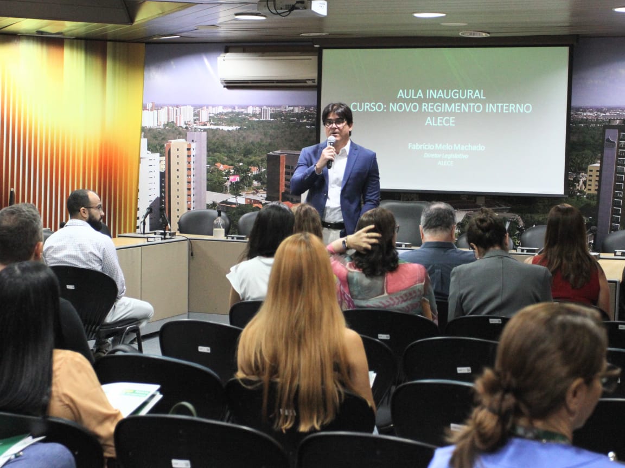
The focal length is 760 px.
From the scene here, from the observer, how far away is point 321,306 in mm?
2371

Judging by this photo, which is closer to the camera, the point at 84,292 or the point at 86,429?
the point at 86,429

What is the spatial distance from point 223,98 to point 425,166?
9.06 feet

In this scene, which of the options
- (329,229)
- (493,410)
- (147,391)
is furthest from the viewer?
(329,229)

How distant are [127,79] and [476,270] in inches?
277

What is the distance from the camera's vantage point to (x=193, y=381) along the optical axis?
2450 millimetres

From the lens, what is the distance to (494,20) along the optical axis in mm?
6992

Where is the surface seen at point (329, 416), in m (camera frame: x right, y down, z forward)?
(0.05, 0.54, 2.24)

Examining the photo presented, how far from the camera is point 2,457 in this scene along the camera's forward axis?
1.94 m

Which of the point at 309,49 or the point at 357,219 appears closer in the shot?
the point at 357,219

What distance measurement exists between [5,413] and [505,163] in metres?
7.00

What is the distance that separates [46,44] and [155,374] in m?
7.35

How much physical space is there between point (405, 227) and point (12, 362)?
5.40 meters

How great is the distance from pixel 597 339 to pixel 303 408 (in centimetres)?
113

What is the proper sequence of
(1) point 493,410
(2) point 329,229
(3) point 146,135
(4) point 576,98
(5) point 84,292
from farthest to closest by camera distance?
(3) point 146,135
(4) point 576,98
(2) point 329,229
(5) point 84,292
(1) point 493,410

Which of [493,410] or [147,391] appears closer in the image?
[493,410]

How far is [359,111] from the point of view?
862 cm

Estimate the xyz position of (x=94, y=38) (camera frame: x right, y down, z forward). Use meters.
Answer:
(-2.60, -2.33, 9.06)

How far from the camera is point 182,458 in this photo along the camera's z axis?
1.94 metres

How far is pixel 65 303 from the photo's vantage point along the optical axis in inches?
105

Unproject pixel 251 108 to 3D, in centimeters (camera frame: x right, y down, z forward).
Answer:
(-76, -157, 946)

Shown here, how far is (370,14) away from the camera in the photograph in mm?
6890

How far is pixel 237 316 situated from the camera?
3567 millimetres
